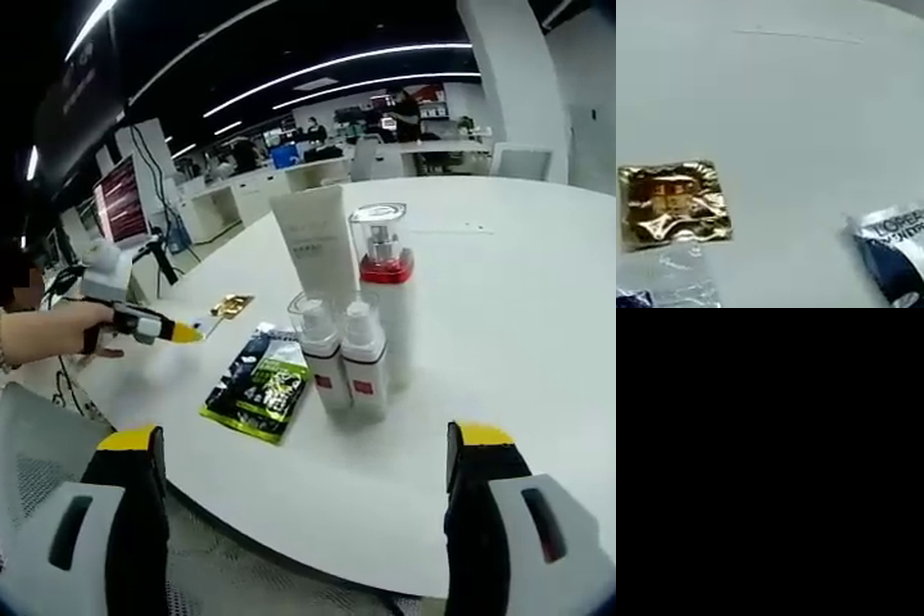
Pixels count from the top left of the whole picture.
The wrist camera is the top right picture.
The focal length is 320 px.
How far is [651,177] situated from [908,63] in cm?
54.3

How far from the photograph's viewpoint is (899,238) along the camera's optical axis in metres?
0.207

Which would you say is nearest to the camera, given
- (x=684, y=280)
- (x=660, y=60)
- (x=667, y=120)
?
(x=684, y=280)

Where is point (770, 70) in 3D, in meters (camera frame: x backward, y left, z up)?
(-0.355, -0.004, 0.094)

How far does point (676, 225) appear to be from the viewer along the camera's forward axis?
17.3cm

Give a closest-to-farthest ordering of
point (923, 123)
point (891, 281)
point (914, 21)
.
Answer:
point (891, 281) → point (923, 123) → point (914, 21)

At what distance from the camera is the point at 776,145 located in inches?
9.90

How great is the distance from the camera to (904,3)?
2.470 metres

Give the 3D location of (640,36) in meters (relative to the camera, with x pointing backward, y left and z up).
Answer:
(-0.367, 0.156, 0.157)

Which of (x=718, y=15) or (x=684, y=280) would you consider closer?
(x=684, y=280)

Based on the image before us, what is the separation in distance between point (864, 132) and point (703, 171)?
0.571ft

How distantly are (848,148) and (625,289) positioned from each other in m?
0.212

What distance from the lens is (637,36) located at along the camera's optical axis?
0.365m

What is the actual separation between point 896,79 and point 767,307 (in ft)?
1.361

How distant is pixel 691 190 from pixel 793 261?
3.04 inches

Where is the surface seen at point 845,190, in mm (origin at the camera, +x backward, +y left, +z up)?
(-233, -58, -26)

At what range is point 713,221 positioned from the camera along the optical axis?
0.182 metres

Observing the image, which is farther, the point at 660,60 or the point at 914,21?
the point at 914,21

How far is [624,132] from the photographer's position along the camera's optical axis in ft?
0.724

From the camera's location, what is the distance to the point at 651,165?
20.2cm

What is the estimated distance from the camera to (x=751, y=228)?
18.6 centimetres

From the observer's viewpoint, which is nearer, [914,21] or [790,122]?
[790,122]

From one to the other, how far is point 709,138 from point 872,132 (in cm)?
16.8
